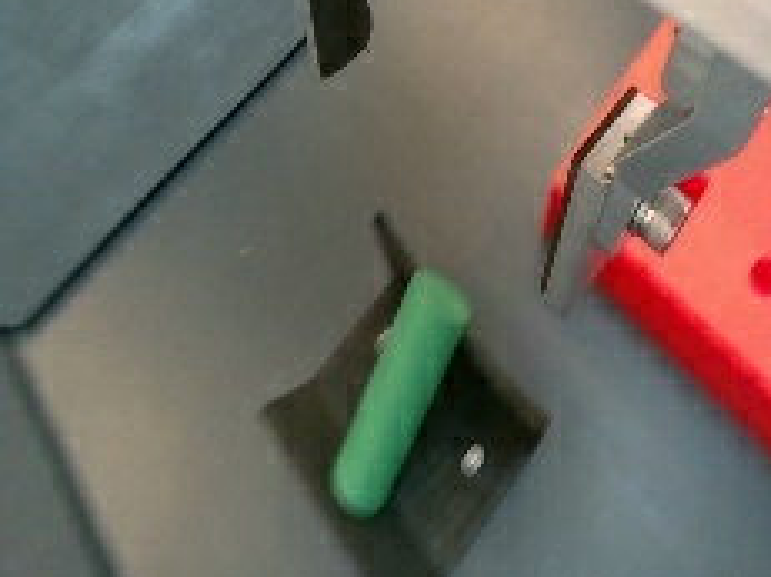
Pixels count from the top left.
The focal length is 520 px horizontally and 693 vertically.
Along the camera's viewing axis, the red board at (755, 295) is 27.1 centimeters out.
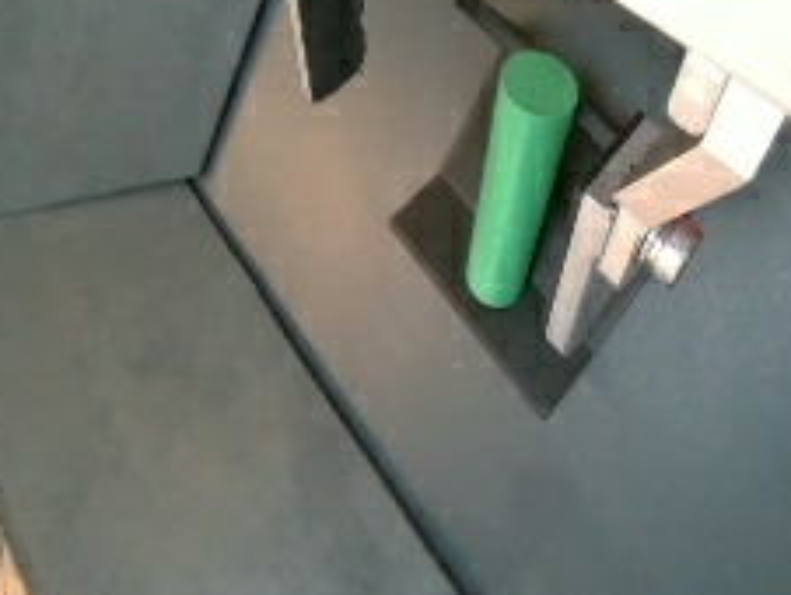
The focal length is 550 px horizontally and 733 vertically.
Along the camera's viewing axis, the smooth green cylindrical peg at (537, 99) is 21.9 centimeters out.
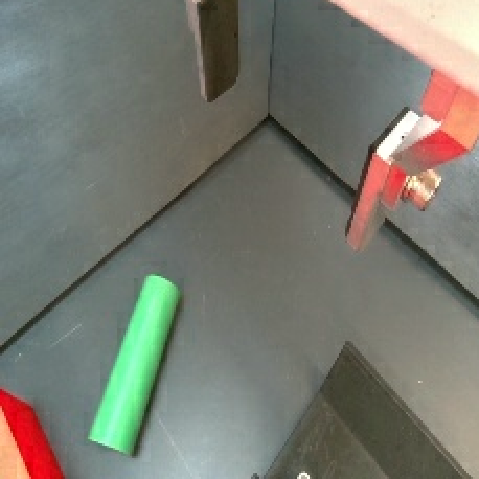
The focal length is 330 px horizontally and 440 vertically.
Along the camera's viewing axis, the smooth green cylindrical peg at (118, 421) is 23.4 centimeters out.
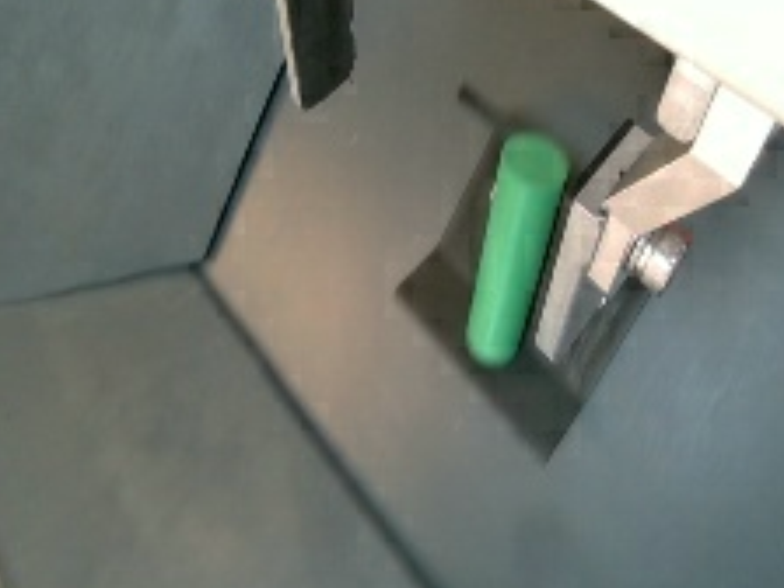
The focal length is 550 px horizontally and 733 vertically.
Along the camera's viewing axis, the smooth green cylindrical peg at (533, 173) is 25.8 centimeters out.
